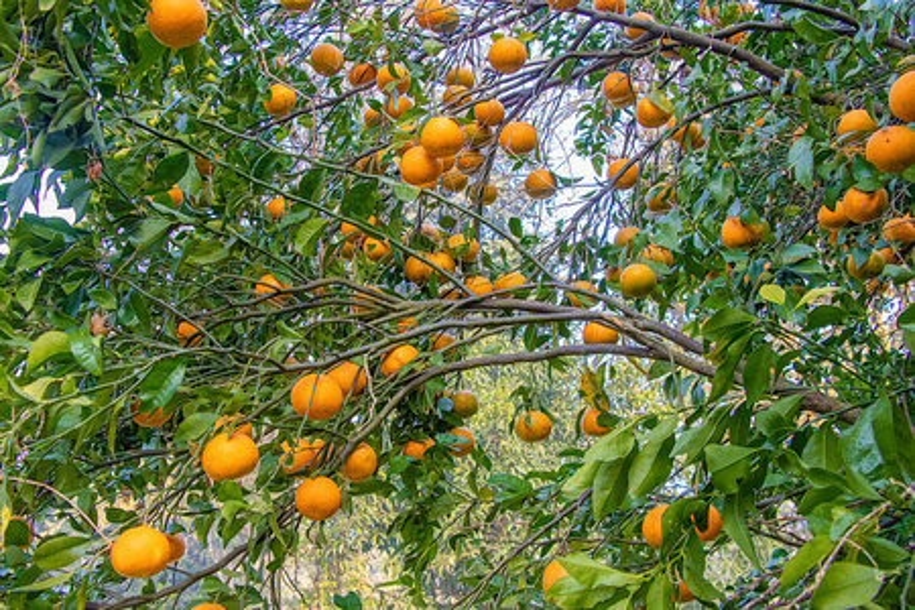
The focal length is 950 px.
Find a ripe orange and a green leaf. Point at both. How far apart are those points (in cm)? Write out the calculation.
Ripe orange: pixel (141, 552), depth ≈ 113.4 cm
Green leaf: pixel (59, 552), depth ≈ 113.7 cm
Difference in the image plane ≈ 9.8 cm
Depth difference = 113.7 - 113.4 = 0.3 cm
Straight-line distance = √(difference in the image plane² + depth difference²) = √(9.8² + 0.3²) = 9.8 cm
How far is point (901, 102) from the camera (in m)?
1.285
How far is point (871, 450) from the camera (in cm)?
95.0
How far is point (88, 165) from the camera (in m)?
1.164
